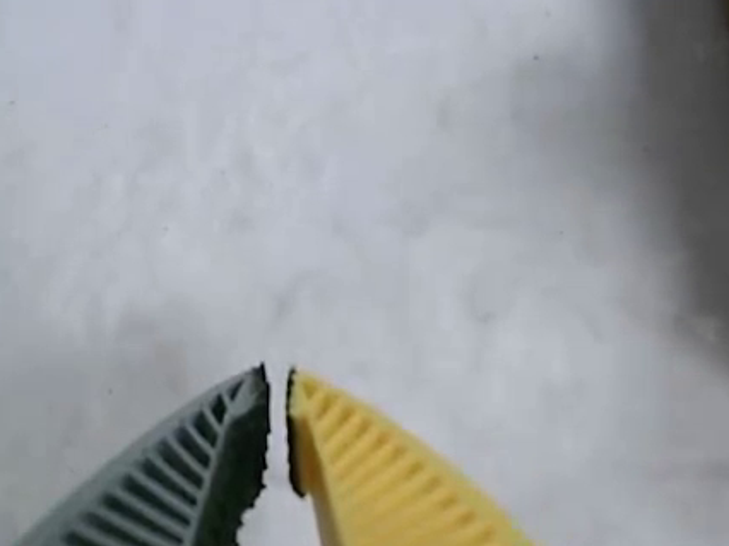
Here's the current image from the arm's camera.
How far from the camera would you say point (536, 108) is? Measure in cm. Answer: The camera is 22.1 centimetres from point (536, 108).
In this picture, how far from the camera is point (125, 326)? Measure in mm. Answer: 191 millimetres or so.
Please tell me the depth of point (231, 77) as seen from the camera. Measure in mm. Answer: 223 millimetres.
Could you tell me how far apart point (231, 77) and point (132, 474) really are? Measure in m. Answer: Estimated: 0.148 metres.
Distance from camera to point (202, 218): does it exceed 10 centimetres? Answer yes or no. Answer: Yes
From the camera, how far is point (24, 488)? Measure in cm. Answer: I'd say 17.5 centimetres.
